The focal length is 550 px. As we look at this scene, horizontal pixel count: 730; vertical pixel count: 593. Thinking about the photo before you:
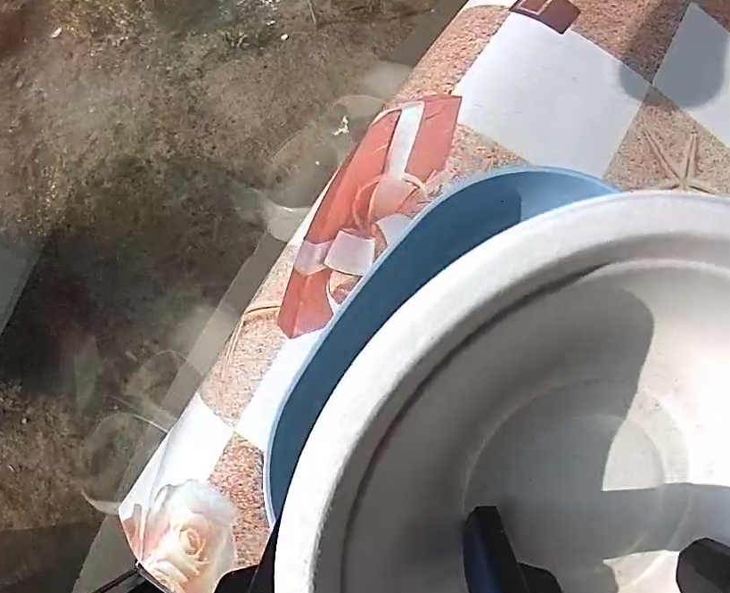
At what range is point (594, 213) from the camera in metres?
0.085

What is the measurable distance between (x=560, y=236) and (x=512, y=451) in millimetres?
62

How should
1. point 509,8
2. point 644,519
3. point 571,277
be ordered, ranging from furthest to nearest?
point 509,8, point 644,519, point 571,277

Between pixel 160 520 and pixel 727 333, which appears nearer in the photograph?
pixel 727 333

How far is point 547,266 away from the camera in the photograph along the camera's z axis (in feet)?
0.285

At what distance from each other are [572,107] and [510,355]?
12.6 cm

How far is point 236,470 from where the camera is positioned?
0.174 meters

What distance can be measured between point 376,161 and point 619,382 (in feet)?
0.375

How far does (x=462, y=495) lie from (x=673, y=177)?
0.488ft

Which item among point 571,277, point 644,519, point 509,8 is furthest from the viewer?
point 509,8

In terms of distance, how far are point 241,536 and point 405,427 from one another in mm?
103

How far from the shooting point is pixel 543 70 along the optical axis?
7.54 inches

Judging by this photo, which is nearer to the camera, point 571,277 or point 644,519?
point 571,277

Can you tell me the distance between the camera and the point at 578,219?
0.281ft

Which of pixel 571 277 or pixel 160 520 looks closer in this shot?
pixel 571 277

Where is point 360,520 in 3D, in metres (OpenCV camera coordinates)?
(-0.001, 0.040, 0.094)

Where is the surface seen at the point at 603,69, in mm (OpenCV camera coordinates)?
(92, -94, 191)

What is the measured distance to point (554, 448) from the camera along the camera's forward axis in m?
0.125

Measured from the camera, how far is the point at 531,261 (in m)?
0.086

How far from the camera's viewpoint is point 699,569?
4.14 inches

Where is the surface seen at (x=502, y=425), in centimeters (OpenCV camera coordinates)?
(3.3, 3.0, 12.5)

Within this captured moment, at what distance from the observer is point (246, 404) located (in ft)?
0.590

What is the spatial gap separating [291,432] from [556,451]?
0.067 meters
